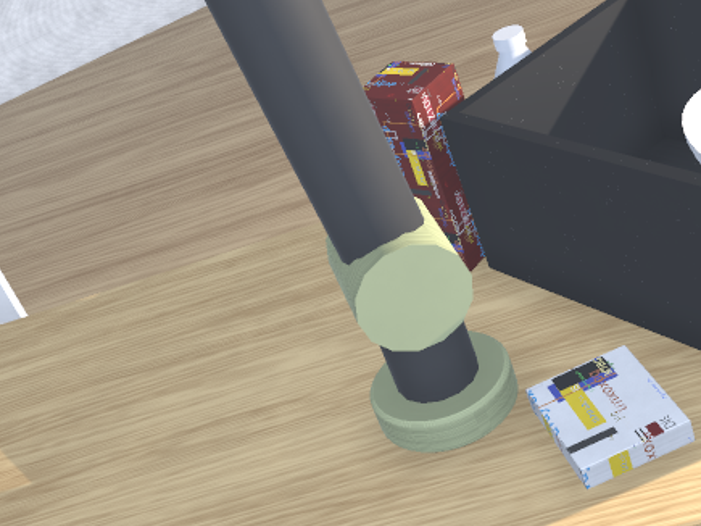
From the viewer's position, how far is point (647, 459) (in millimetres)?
911

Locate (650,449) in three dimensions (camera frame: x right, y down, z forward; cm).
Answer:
(22.3, 13.8, 90.8)

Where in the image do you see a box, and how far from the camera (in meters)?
[609, 417], 0.935 meters

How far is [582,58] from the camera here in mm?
1174

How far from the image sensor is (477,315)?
113.6cm

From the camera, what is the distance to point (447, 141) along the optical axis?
1119 mm

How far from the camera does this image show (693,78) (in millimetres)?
1193

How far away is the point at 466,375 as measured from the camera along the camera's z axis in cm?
99.7

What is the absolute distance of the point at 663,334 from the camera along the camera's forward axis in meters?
1.02

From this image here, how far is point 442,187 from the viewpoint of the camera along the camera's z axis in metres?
1.15

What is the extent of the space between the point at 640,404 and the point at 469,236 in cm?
30.4

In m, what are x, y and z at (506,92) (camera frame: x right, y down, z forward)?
(0.143, -0.155, 1.128)
